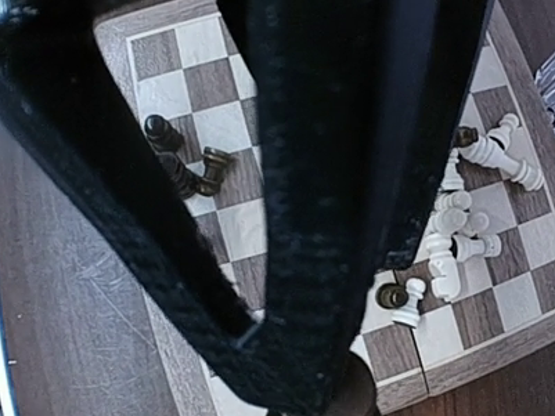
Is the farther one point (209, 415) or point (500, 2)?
point (500, 2)

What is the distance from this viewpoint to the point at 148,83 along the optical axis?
279 mm

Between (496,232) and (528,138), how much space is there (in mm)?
70

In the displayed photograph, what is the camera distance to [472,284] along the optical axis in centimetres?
26.5

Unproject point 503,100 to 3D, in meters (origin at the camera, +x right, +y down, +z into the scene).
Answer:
(0.151, -0.071, 0.284)

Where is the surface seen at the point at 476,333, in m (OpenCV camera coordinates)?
(0.119, 0.078, 0.261)

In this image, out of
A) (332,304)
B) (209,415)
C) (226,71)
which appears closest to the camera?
(332,304)

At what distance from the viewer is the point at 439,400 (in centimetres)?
27.9

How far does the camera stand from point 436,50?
8.1 cm

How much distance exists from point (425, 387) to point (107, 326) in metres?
0.20

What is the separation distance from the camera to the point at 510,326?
26.2 cm

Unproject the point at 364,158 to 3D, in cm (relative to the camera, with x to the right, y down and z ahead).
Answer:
(0.7, -0.4, 3.6)

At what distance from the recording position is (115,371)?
278 millimetres

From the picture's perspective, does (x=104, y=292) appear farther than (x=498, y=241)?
Yes

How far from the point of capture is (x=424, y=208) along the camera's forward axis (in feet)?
0.30

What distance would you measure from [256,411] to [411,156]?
212 mm

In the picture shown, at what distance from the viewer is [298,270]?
0.05 m

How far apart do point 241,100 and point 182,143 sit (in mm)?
44

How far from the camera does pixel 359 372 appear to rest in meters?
0.07

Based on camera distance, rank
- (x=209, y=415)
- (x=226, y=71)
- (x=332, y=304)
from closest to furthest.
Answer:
(x=332, y=304) < (x=209, y=415) < (x=226, y=71)

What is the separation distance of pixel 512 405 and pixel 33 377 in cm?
32.5

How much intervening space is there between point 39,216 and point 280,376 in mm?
282
